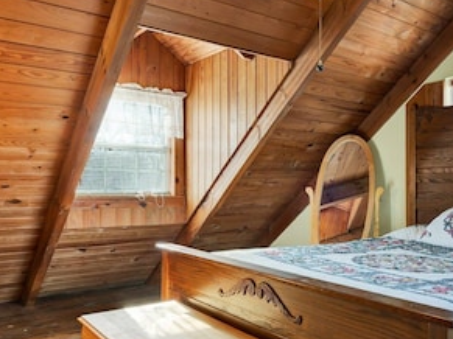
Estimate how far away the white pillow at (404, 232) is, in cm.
339.1
